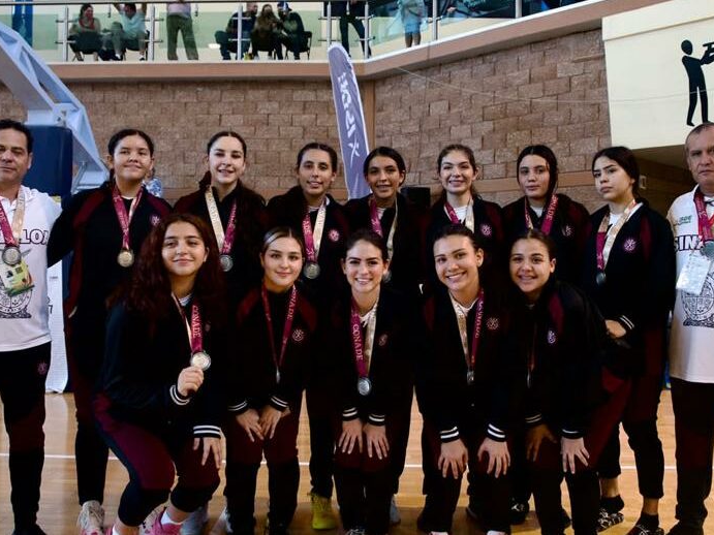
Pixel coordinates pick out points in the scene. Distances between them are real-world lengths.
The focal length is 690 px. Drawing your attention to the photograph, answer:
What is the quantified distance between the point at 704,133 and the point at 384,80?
9.12 meters

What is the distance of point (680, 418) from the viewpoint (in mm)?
2948

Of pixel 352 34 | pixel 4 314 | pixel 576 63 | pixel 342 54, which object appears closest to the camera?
pixel 4 314

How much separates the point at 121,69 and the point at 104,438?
10.7 metres

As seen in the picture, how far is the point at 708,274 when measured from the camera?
283cm

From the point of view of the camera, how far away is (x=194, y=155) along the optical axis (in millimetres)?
12222

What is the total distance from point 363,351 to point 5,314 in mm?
1486

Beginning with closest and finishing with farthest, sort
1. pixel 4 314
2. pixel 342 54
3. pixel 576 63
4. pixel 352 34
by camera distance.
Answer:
1. pixel 4 314
2. pixel 342 54
3. pixel 576 63
4. pixel 352 34

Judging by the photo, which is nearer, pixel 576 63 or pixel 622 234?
pixel 622 234

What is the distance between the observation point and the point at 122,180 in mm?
3141

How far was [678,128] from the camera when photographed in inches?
327

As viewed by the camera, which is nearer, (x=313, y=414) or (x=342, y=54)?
(x=313, y=414)

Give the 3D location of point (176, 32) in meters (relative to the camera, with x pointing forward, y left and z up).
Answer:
(11.97, 3.15, 4.09)

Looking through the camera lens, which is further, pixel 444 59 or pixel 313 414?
pixel 444 59

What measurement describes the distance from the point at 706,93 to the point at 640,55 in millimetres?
960

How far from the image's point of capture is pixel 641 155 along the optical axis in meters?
9.14

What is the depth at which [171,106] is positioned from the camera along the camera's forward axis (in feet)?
40.1

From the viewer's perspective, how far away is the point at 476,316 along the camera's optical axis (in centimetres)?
291

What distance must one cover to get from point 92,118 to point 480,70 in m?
6.92

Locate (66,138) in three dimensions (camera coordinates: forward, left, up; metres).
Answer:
(6.06, 2.56, 1.13)

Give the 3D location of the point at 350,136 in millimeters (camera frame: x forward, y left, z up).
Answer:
(7438, 67, 1416)

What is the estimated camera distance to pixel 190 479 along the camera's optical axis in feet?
8.90

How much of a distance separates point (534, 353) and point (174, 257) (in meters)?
1.54
